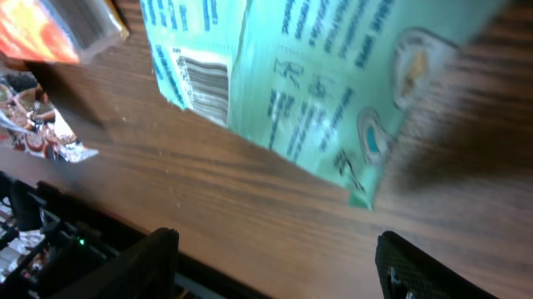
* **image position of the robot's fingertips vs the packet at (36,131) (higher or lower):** lower
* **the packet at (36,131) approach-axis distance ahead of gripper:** 7.6 cm
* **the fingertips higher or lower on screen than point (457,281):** higher
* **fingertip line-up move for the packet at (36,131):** left: 13.9 cm, up: 0.8 cm
